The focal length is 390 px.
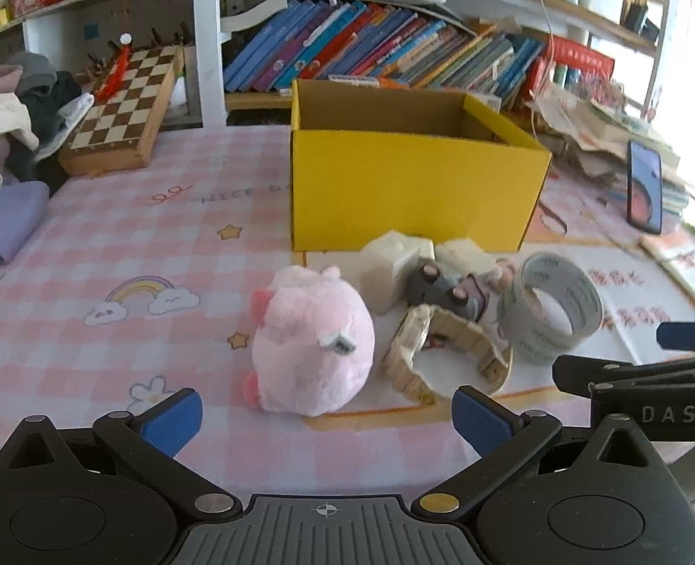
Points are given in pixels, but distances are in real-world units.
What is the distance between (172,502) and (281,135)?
59.6cm

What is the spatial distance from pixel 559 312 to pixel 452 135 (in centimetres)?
29.9

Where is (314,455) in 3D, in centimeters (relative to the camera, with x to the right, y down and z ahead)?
(-1.9, 10.1, 20.9)

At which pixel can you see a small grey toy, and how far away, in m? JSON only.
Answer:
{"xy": [440, 290], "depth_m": 0.273}

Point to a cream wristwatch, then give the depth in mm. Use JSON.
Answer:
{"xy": [446, 355], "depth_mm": 275}

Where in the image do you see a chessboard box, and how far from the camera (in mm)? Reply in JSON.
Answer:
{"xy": [126, 107], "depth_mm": 474}

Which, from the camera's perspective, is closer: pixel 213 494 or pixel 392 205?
pixel 213 494

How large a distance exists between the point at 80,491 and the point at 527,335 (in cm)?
27.8

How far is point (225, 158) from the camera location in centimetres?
50.5

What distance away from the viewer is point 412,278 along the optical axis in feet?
0.960

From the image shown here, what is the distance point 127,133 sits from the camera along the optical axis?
0.452 m

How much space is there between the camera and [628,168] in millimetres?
494

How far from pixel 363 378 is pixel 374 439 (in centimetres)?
4.3

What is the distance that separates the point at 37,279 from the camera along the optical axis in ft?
0.972

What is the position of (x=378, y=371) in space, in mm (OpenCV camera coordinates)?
(21, 61, 260)

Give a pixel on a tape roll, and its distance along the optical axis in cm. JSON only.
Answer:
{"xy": [551, 306], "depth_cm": 32.6}

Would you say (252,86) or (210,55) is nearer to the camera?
(210,55)

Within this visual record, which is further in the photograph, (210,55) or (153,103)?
(210,55)

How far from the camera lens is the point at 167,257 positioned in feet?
1.096

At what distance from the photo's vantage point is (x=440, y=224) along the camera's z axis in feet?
1.142

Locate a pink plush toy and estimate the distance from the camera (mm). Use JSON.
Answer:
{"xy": [314, 339], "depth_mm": 185}

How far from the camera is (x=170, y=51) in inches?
21.17

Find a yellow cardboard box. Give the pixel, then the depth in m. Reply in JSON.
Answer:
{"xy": [410, 190], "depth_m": 0.320}
